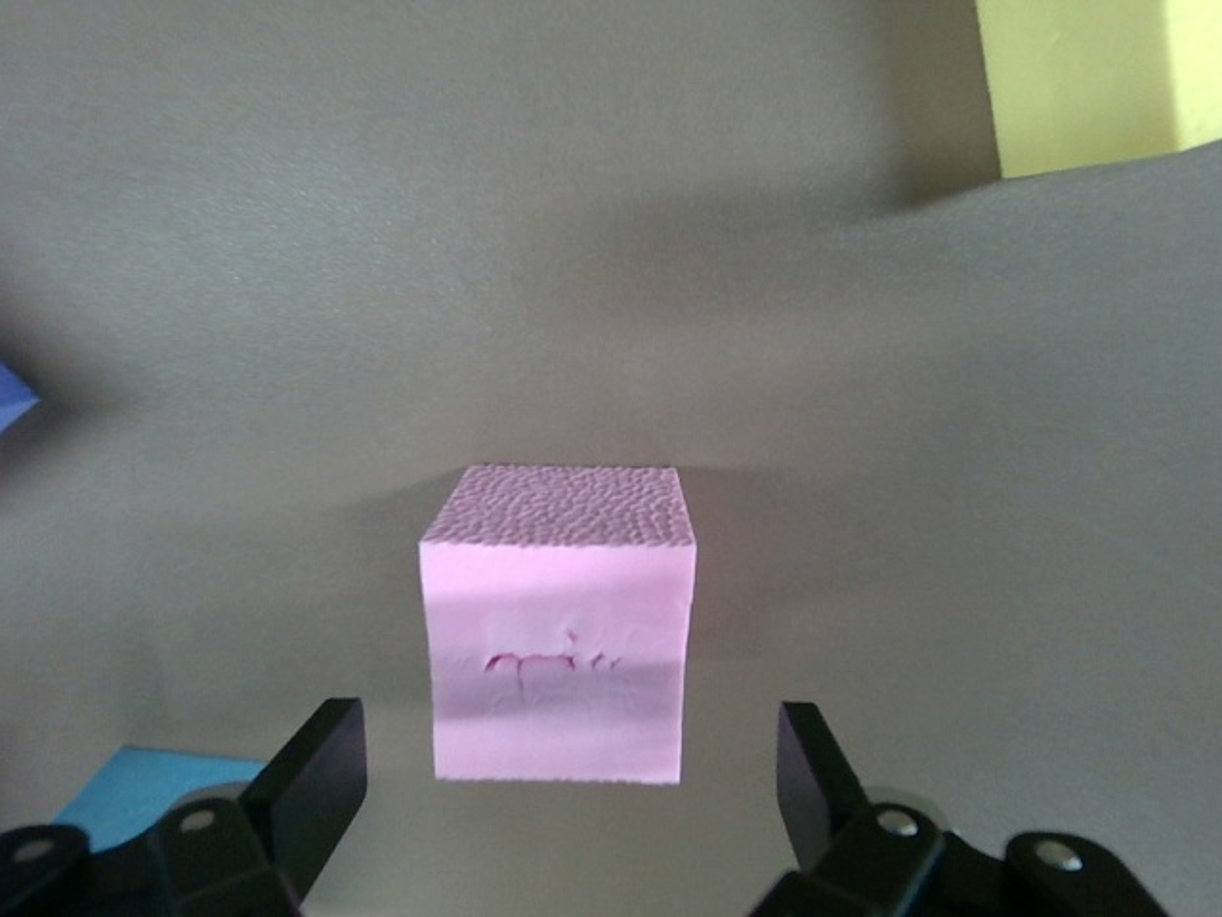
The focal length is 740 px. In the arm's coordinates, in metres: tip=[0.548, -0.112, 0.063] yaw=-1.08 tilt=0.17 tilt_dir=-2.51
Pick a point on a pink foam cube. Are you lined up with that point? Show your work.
Pink foam cube: at (558, 619)
Where the gripper would land: (572, 717)
Offset right in the picture ≈ -0.002 m
Offset up in the picture ≈ 0.026 m
Picture right, in the arm's axes = (cos(yaw), sin(yaw)) = (cos(-1.08), sin(-1.08)) = (0.471, -0.882)
Picture up, in the arm's axes = (-sin(yaw), cos(yaw)) = (0.882, 0.471)
Move = offset right × picture right + offset up × picture up = -0.002 × (0.471, -0.882) + 0.026 × (0.882, 0.471) = (0.022, 0.014) m
Target = tip + move = (0.548, -0.112) + (0.022, 0.014) = (0.570, -0.098) m
Length of the move = √(0.022² + 0.014²) = 0.026 m
Lined up (within 0.02 m)? 0.026 ≥ 0.02, so no
